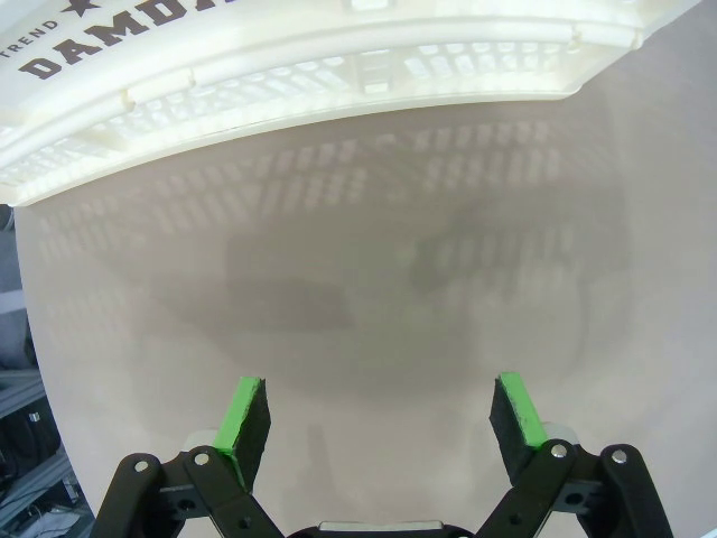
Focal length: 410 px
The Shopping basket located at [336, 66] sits 14.6cm from the camera.
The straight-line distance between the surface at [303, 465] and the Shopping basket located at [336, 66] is 21.3cm.
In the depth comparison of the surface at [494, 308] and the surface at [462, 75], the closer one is the surface at [462, 75].
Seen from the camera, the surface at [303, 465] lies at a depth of 22.5cm.
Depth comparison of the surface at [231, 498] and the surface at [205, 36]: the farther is the surface at [205, 36].
